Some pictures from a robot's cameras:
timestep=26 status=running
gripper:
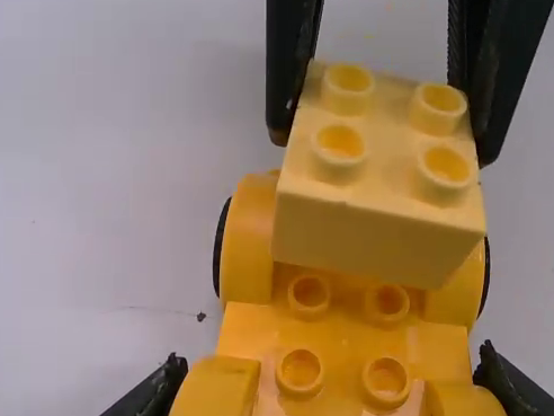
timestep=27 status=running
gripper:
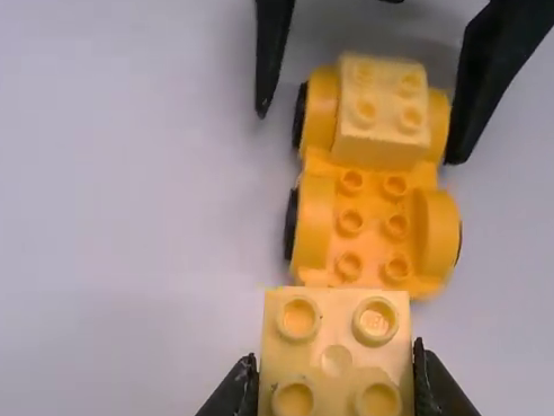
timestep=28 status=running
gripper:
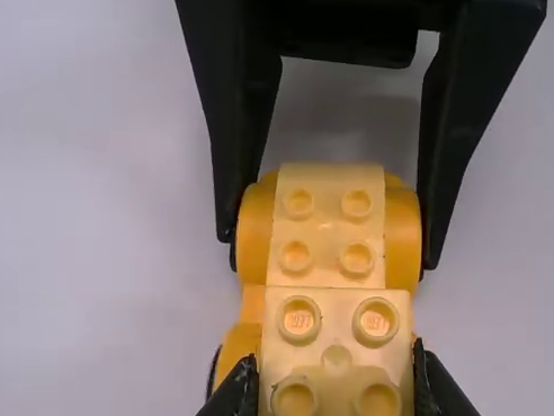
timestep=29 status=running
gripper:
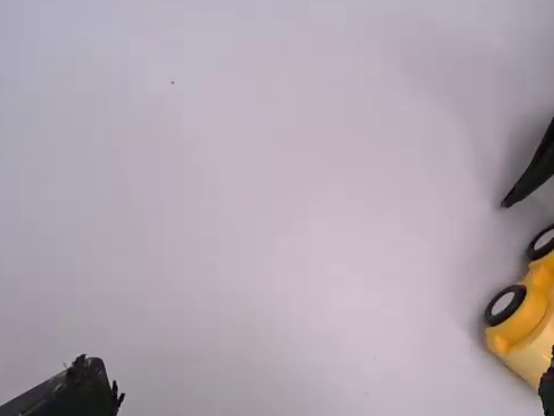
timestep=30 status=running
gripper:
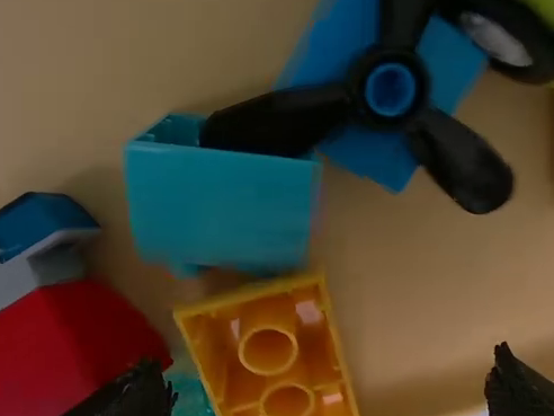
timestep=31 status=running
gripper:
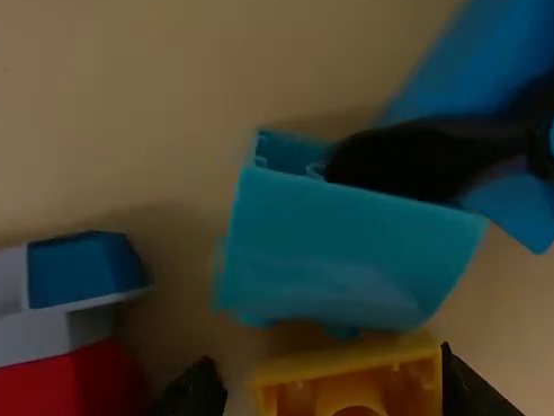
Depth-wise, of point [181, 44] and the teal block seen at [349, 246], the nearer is the teal block seen at [349, 246].
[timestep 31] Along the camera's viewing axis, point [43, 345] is 0.07 m out.
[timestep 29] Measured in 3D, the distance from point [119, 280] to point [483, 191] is 0.21 m.
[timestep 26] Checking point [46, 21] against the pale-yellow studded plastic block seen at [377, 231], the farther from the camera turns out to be point [46, 21].
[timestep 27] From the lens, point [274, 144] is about 0.19 m away.
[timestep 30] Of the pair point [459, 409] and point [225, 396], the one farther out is point [459, 409].
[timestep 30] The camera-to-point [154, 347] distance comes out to 0.12 m.
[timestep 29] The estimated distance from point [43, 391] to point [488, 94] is 0.29 m.
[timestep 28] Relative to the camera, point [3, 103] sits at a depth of 0.21 m.
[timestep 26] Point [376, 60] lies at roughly 0.19 m from the camera.
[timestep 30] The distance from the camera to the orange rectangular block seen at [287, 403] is 0.11 m.
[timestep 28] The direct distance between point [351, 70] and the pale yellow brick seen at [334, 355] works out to 0.14 m.
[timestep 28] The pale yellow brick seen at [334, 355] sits 0.09 m from the camera.
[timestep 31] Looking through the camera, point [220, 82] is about 0.08 m away.
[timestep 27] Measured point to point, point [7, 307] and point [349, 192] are 0.12 m apart.
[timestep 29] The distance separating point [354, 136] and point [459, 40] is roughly 0.11 m.
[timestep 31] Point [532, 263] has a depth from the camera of 0.09 m.
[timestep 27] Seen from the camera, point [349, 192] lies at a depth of 0.15 m.
